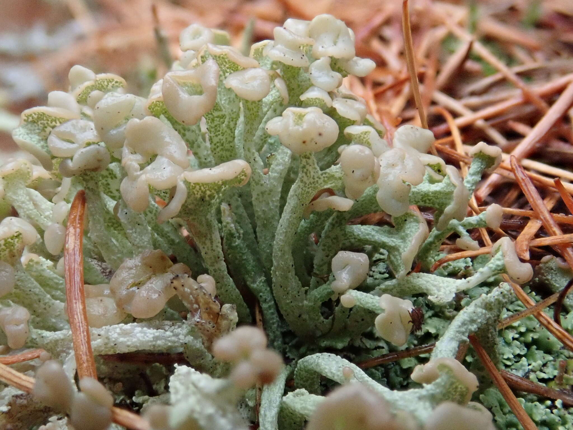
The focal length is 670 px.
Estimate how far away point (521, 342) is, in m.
0.047
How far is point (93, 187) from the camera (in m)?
0.044
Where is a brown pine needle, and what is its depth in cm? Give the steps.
Location: (77, 288)
Edges: (75, 195), (82, 377)
Size in the image = √((82 − 75)² + (377 − 195)²) = 182 px
Physical size ≈ 1.1 cm
Distance = focal length × physical size / size in the image = 670 × 1.1 / 182 = 4.0 cm
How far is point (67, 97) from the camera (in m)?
0.048
